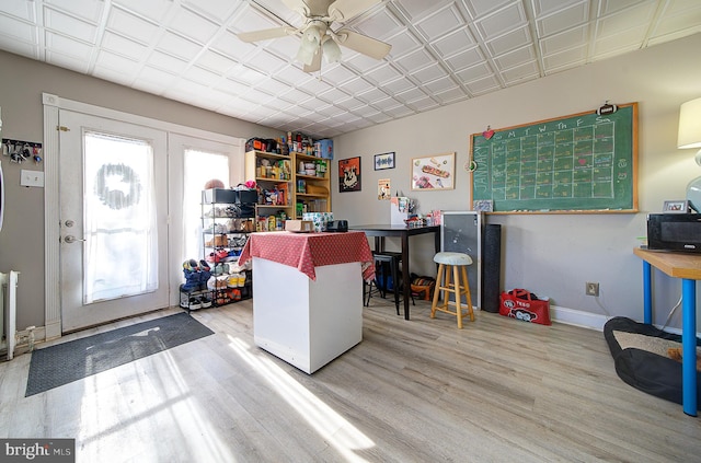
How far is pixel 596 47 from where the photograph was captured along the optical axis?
2188mm

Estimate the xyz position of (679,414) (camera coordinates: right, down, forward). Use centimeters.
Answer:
(180, 100, 138)

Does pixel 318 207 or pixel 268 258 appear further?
pixel 318 207

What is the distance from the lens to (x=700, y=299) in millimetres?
2092

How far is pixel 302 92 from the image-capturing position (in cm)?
295

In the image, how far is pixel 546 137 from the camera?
2693mm

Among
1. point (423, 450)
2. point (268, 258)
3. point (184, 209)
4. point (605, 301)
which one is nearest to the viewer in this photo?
point (423, 450)

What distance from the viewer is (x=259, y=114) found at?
11.7ft

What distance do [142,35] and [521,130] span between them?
12.0 feet

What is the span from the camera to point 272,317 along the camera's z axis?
6.59 feet

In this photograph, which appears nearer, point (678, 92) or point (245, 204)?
point (678, 92)

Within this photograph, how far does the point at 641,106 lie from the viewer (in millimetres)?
2262

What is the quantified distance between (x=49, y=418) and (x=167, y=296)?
1.87 m

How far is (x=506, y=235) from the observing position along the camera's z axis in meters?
3.00

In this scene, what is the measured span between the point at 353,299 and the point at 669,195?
2.84 meters

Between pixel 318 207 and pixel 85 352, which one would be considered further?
pixel 318 207

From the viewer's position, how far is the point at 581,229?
8.44 ft

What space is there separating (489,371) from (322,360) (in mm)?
1193

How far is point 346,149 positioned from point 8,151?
375cm

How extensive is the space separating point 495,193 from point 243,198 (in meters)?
3.18

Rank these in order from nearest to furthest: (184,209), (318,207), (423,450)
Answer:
1. (423,450)
2. (184,209)
3. (318,207)

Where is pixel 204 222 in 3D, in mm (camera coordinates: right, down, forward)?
(-2015, -121, 3494)

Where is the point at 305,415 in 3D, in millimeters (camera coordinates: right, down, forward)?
(-256, 1038, 1431)
